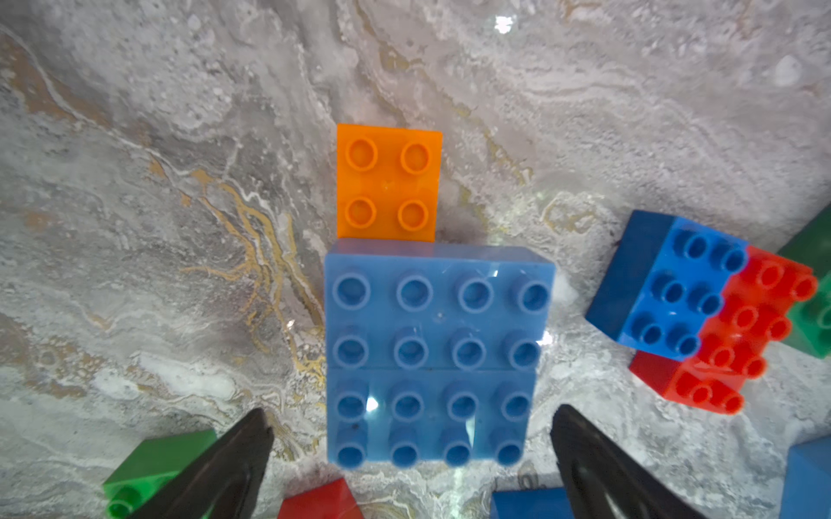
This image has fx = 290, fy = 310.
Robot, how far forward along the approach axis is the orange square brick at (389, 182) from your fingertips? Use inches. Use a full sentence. The gripper's remaining advance to be level with the orange square brick at (389, 182) is 1.1 inches.
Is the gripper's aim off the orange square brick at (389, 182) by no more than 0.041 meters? No
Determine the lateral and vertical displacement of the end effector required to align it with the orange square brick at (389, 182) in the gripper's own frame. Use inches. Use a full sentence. The sideways and vertical offset from the gripper's axis to the orange square brick at (389, 182) is 0.3 inches left and 2.6 inches up.
